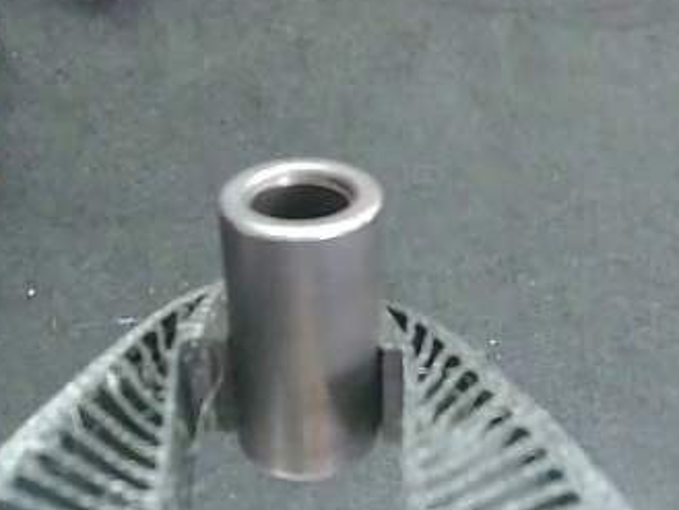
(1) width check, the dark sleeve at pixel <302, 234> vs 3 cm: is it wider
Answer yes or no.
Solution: no
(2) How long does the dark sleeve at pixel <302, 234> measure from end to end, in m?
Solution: 0.042 m
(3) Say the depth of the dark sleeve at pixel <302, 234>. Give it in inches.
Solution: 4.3 in
